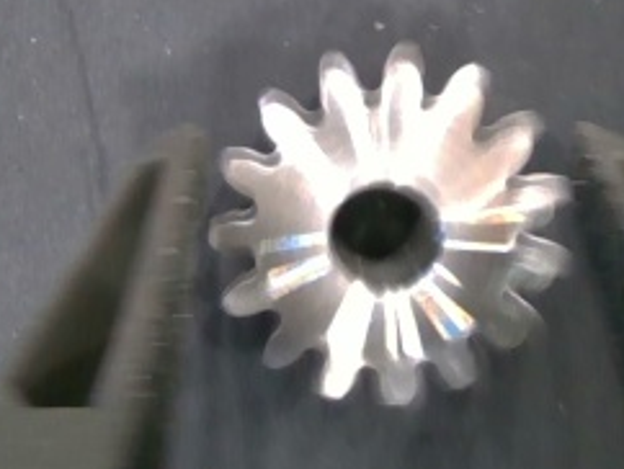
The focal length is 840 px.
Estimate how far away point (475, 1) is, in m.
0.144
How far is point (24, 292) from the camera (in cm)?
15.4
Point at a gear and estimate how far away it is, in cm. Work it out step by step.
Location: (442, 197)
Endpoints: (212, 224), (542, 224)
Size in the image = 542 - 212 = 330 px
Real size ≈ 5.0 cm
Distance = focal length × real size / size in the image = 840 × 5.0 / 330 = 12.7 cm
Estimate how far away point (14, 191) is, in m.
0.152
